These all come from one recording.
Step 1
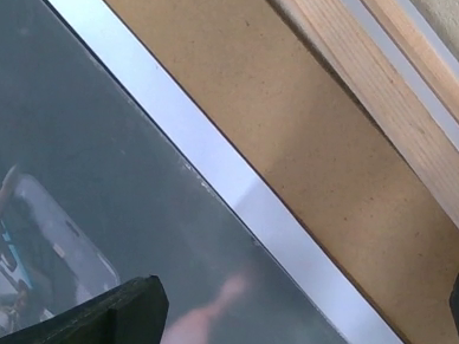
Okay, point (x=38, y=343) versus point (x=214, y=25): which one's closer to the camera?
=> point (x=38, y=343)
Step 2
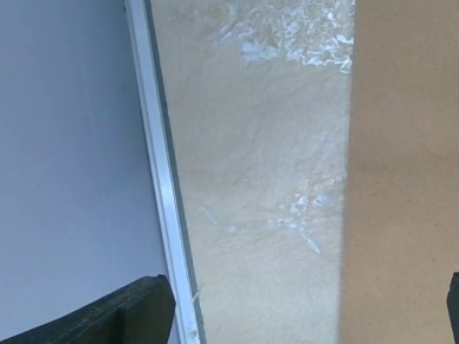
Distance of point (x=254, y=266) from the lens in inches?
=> approximately 12.0 inches
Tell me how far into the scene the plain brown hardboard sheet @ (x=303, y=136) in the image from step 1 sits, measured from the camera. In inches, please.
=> approximately 6.2 inches
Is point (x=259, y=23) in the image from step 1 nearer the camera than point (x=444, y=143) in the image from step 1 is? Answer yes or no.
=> no
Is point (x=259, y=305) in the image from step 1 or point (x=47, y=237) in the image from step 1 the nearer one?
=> point (x=259, y=305) in the image from step 1
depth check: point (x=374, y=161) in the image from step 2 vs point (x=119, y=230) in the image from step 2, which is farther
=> point (x=119, y=230) in the image from step 2
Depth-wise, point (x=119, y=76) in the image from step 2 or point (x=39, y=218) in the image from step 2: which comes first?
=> point (x=39, y=218) in the image from step 2
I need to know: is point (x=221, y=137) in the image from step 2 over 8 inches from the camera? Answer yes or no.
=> yes
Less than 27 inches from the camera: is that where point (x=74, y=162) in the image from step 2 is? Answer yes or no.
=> yes
